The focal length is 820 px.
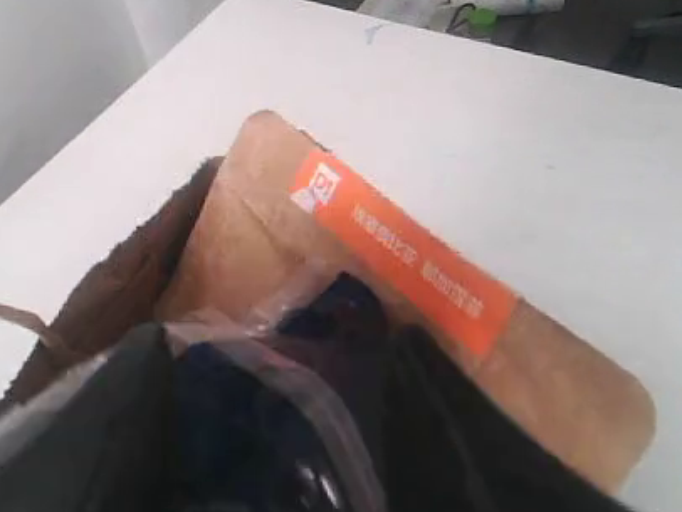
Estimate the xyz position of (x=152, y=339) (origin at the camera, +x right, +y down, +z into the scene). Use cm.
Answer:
(-2.5, 1.1, 10.9)

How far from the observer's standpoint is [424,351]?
0.355ft

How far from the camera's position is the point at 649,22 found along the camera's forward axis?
1.983 meters

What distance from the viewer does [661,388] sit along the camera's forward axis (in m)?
0.488

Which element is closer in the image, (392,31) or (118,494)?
(118,494)

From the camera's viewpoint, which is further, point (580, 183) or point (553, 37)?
point (553, 37)

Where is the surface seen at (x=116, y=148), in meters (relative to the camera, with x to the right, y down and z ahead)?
(-0.185, -0.088, 0.664)

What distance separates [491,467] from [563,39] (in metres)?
2.113

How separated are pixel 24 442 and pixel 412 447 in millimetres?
46

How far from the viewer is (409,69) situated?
2.304 feet

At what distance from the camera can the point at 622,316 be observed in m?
0.520

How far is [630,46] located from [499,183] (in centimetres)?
158.7

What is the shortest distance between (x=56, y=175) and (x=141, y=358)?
58.7 centimetres

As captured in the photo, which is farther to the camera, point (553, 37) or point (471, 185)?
point (553, 37)

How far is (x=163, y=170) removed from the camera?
641mm

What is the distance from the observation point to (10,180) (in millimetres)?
714

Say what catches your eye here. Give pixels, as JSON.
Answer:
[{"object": "brown-red pouch", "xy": [437, 303]}]

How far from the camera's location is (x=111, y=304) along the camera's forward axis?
0.235 m
